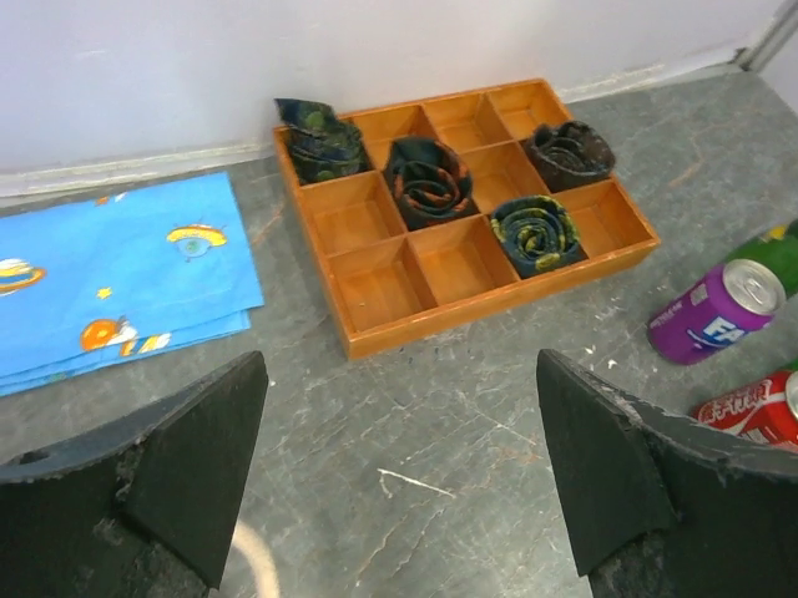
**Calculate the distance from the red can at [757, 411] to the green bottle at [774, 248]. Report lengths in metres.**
0.159 metres

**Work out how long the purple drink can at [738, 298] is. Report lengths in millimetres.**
118 millimetres

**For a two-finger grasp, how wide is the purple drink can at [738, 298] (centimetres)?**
5.8 centimetres

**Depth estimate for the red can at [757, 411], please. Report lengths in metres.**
0.387 metres

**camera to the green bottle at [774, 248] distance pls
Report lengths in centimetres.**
44.3 centimetres

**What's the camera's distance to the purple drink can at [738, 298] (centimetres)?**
40.5 centimetres

